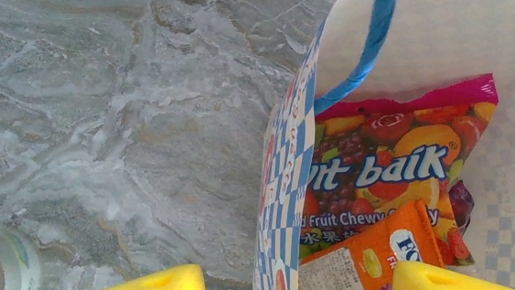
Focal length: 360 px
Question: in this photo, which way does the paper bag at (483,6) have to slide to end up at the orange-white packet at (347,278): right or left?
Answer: left

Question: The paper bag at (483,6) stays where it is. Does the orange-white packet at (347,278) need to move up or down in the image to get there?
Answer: up

